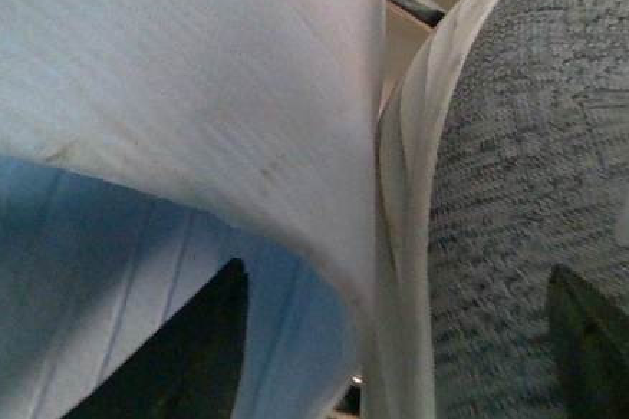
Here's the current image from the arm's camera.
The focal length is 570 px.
1. Side of the sandal @ (140,43) with respect to the end effector: left or right? Tell me briefly.
Left for the sandal @ (140,43).
2. Align with the grey shoe @ (572,116): left or right? Tell me briefly.
Right, no doubt.
3. What's the remaining forward stroke to the grey shoe @ (572,116)? Tell me briefly.
Roughly 3.4 cm ahead of the tips.
4. Give the vertical distance between the gripper's pointing direction and the sandal @ (140,43) in the hand-mounted camera view. Answer in a sentence.
Move 4.5 cm up.
